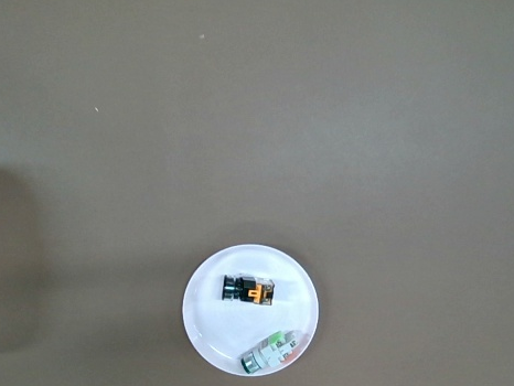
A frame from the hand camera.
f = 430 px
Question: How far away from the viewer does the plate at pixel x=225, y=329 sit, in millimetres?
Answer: 598 mm, roughly.

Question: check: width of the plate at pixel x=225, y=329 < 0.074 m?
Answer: No

